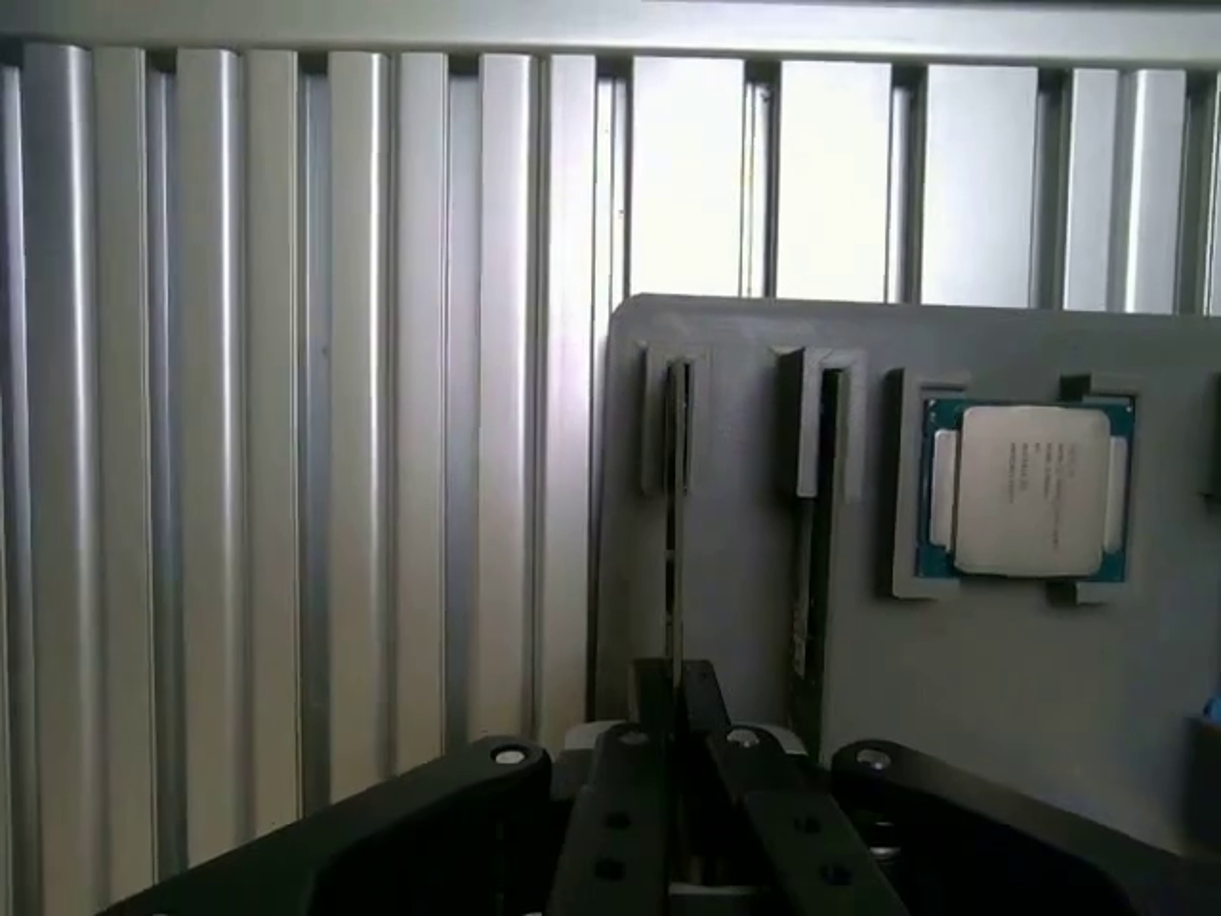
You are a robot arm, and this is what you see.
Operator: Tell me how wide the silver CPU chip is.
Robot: I'd say 3.8 centimetres.
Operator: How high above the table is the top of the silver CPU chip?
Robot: It reaches 2.1 centimetres.
